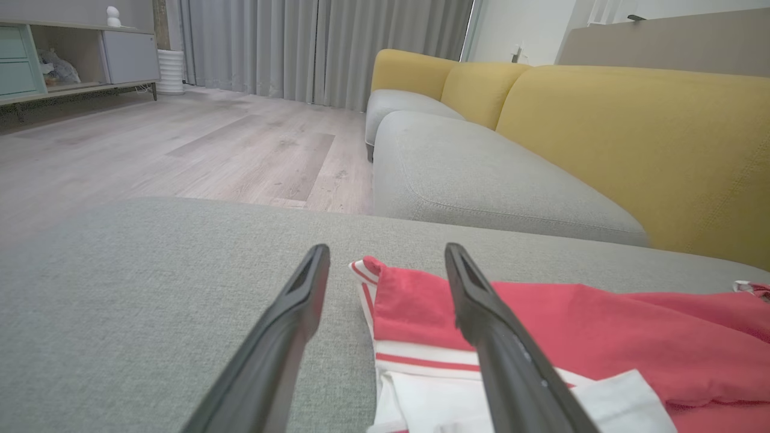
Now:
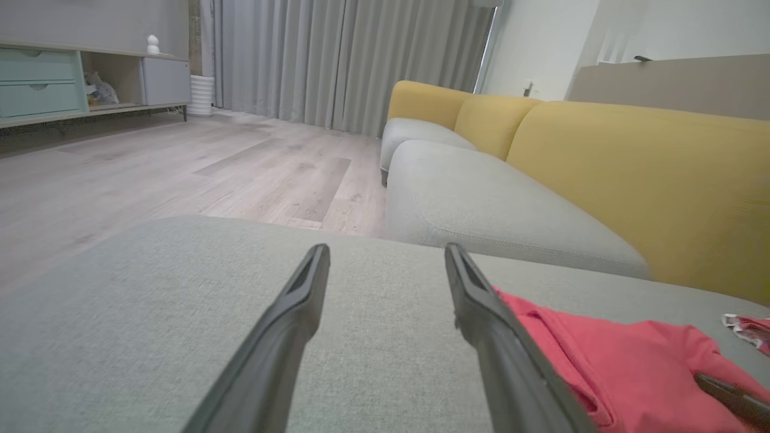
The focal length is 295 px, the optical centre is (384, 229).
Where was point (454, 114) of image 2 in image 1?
[440, 83]
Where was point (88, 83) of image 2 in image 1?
[43, 61]
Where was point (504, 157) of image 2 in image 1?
[493, 127]
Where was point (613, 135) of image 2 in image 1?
[608, 98]
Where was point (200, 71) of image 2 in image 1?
[167, 45]
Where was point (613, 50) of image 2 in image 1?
[605, 11]
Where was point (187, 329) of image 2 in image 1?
[128, 334]
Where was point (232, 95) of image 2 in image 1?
[205, 70]
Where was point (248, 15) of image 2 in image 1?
out of view
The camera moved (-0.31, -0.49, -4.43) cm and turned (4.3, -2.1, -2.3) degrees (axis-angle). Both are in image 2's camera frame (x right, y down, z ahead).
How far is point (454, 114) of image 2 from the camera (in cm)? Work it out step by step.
Match in image 1: (440, 83)
Lens distortion: small
With the camera's turn undone = (440, 83) rotated by (-4.3, 2.1, 2.3) degrees = (454, 111)
Parallax in y = 111 − 114 = -3 px, too small to triangulate
Depth ≈ 260.7 cm
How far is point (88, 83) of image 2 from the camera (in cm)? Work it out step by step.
Match in image 1: (43, 61)
Lens distortion: too large to triangulate
Depth ≈ 174.0 cm
